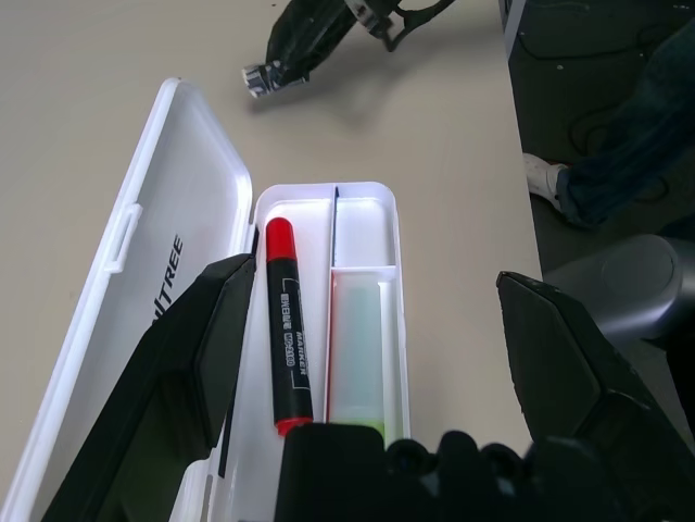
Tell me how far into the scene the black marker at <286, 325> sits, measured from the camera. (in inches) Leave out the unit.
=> 8.6
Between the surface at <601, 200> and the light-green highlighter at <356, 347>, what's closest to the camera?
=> light-green highlighter at <356, 347>
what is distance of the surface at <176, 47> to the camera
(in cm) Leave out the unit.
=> 39.3
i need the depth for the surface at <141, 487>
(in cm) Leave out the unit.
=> 7.0
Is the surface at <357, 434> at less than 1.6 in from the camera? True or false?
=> False.
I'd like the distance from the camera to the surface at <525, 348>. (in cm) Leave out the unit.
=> 10.2
